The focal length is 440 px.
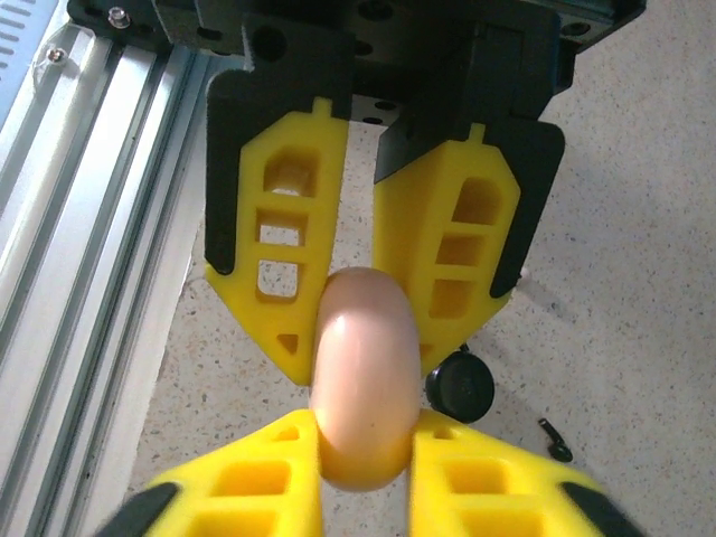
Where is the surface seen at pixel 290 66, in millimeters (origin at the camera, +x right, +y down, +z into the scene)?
(-12, -37, 77)

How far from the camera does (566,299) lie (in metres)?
0.36

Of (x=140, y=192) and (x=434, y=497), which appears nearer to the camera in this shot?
(x=434, y=497)

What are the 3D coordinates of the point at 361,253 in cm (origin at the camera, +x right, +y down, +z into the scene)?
(0.2, -1.4, 32.2)

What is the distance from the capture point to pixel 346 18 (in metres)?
0.08

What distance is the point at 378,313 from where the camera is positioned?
0.08 meters

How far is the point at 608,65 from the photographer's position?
43.9 cm

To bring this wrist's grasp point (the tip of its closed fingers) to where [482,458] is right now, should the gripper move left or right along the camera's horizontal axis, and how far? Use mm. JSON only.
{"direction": "right", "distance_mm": 18}

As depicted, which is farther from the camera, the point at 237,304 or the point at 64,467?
the point at 64,467

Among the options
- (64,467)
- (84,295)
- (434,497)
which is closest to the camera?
(434,497)

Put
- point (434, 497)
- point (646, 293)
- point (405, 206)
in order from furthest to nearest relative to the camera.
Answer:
point (646, 293) → point (405, 206) → point (434, 497)

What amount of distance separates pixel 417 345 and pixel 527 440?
0.28 metres

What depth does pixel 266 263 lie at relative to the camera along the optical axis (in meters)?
0.30

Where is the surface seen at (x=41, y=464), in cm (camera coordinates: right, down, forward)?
(-17.7, 10.7, 24.2)

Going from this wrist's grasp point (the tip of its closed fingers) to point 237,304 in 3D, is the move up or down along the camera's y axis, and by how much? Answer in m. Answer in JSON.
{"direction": "up", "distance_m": 0.028}

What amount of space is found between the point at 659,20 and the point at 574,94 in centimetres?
17.4

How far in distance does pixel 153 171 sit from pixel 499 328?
0.906ft

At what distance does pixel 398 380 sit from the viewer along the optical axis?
79 mm

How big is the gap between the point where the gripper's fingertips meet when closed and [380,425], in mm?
18

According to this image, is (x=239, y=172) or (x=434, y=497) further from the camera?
(x=239, y=172)

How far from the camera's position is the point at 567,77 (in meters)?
0.11

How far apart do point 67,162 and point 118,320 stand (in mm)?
111

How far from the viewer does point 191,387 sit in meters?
0.27

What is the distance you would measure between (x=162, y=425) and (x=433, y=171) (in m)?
0.24

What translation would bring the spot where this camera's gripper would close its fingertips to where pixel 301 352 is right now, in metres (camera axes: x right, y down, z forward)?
(-0.014, -0.017, 0.004)

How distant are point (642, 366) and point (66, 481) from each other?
1.380 ft

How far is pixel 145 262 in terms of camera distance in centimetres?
28.5
